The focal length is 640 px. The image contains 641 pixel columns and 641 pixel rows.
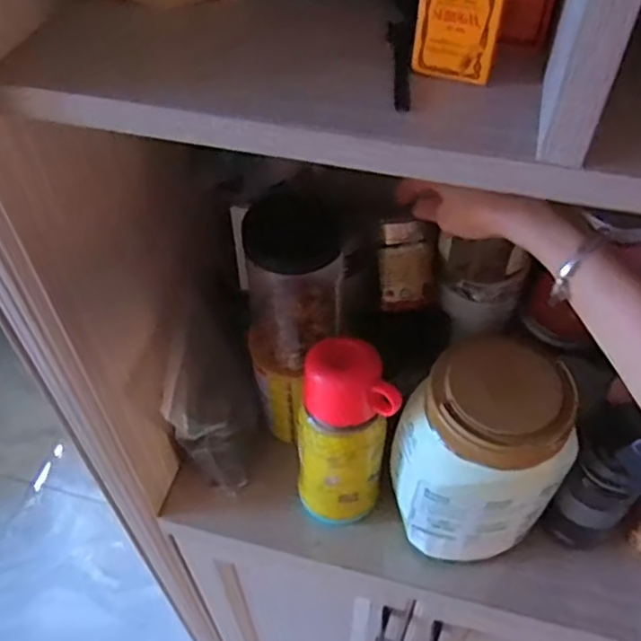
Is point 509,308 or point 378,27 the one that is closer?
point 378,27

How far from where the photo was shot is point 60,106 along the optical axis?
0.305m

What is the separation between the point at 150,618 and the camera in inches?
51.88

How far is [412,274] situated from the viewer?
60.2 cm

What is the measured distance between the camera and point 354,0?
1.198 ft

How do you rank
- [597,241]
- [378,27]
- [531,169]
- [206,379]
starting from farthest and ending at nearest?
[206,379]
[597,241]
[378,27]
[531,169]

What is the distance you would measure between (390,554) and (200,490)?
0.660 ft

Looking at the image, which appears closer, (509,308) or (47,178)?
(47,178)

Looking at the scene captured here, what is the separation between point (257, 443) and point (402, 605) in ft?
0.733

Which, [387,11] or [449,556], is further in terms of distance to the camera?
[449,556]

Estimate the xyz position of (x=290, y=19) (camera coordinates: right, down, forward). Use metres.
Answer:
(-0.017, -0.168, 0.359)

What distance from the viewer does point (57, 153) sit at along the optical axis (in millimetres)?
369

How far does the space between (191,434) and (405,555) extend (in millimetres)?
243

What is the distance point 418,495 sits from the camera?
0.526 m

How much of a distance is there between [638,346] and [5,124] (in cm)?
36.7

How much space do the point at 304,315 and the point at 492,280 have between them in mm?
182

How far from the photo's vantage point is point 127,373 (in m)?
0.518

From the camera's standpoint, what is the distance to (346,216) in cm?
60.5

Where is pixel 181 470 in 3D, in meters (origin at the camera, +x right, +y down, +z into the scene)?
(-0.142, 0.154, 0.657)

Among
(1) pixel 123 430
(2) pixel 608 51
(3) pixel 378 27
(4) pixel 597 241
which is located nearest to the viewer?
(2) pixel 608 51

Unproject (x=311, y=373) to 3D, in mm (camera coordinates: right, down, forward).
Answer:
(-7, 41, 501)

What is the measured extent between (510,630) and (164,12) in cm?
61.6

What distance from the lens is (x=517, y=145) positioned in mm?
270
